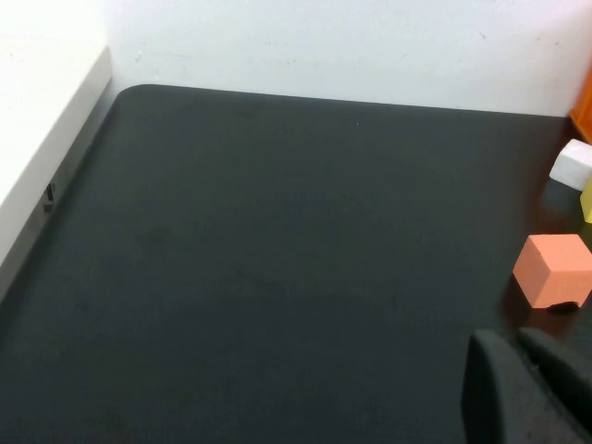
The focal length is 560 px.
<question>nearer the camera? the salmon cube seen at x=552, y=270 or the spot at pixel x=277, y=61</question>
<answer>The salmon cube seen at x=552, y=270</answer>
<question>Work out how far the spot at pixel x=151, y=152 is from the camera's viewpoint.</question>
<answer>515 millimeters</answer>
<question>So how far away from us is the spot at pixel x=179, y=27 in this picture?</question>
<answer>578 millimeters</answer>
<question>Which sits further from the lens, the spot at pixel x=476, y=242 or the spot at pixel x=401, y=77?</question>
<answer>The spot at pixel x=401, y=77</answer>
